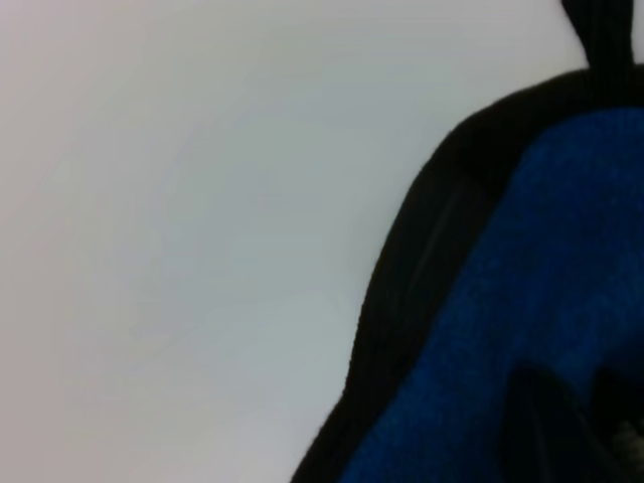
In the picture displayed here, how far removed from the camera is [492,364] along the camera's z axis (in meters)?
0.123

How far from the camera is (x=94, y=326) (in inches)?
5.99

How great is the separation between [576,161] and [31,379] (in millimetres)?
138

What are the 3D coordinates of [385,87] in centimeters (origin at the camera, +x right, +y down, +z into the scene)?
(1.6, -3.7, 14.2)

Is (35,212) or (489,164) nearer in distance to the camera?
(489,164)

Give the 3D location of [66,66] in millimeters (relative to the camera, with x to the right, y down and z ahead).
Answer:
(-64, -46, 158)

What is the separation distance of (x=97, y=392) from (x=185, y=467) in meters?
0.029

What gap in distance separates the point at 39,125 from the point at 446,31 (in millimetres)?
104

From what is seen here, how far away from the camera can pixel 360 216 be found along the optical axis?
141 mm

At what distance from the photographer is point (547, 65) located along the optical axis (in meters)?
0.135

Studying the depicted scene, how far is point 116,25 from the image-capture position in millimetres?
156

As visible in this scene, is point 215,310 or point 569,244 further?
point 215,310

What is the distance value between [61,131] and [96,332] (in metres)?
0.052

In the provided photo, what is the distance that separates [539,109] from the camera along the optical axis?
0.439ft

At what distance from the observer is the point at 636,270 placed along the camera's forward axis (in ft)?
0.406

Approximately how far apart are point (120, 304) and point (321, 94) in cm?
7.1

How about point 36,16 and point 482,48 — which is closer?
point 482,48

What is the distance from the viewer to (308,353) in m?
0.141

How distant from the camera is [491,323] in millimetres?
124

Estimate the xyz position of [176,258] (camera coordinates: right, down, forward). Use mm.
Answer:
(-34, 3, 149)

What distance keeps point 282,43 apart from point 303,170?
31 mm
